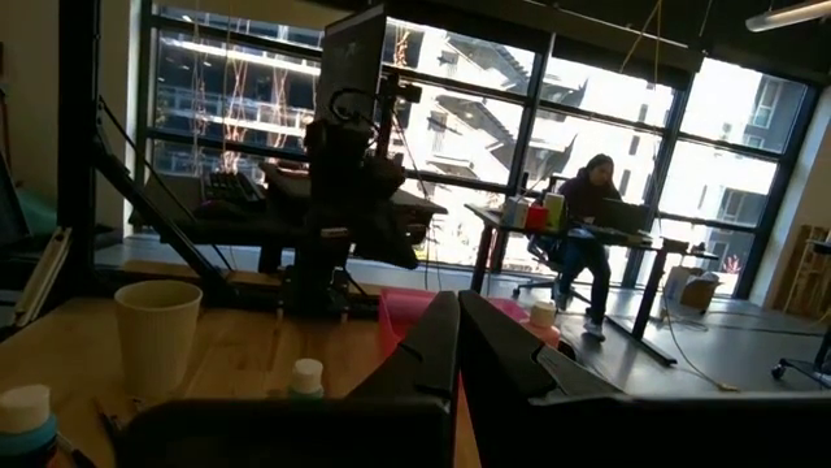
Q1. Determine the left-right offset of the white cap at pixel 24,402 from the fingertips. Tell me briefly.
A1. Roughly 28.4 centimeters to the left for the white cap at pixel 24,402.

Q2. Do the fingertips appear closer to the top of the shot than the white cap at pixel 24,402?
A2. Yes.

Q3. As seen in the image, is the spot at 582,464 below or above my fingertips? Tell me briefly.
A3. In the image, the spot at 582,464 is below the fingertips.

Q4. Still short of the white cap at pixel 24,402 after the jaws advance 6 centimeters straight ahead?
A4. Yes.

